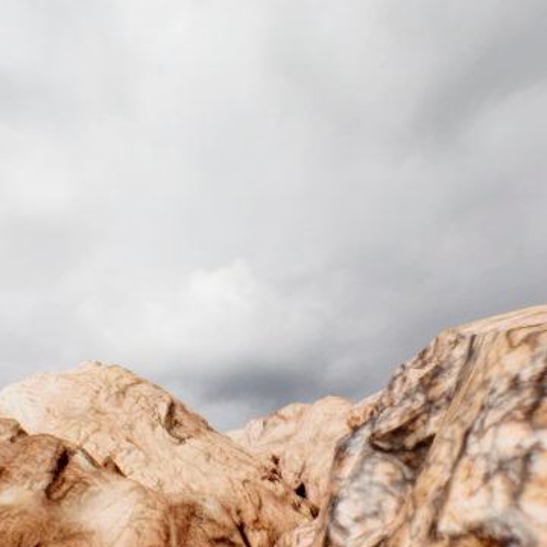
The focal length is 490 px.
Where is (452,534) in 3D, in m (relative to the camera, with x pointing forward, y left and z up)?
(4.78, -1.85, -2.73)

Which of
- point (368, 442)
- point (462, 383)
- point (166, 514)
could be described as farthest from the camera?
point (166, 514)

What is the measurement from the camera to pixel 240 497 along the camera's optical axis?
977 inches

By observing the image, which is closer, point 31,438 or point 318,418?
point 31,438

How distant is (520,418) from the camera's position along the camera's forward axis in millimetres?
5044

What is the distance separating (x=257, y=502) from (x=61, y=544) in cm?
1118

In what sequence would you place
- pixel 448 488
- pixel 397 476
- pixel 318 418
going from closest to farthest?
pixel 448 488
pixel 397 476
pixel 318 418

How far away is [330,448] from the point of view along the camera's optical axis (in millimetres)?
59112

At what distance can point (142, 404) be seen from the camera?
1119 inches

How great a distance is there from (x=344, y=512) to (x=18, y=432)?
17935 mm

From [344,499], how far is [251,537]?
18192mm

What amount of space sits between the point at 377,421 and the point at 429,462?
140 inches

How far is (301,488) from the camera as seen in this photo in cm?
6180

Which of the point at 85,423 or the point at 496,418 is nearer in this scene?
the point at 496,418

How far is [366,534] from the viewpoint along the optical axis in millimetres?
7269

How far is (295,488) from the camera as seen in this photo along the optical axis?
6165cm

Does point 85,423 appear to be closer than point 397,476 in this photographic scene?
No

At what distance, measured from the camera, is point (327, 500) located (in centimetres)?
834

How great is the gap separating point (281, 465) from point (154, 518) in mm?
50387

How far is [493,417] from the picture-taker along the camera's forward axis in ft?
17.6

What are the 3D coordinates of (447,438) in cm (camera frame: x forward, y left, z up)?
(586, -214, -208)

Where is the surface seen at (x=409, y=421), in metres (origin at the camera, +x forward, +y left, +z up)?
(8.68, -2.47, -2.77)

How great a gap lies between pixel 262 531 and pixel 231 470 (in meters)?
4.53
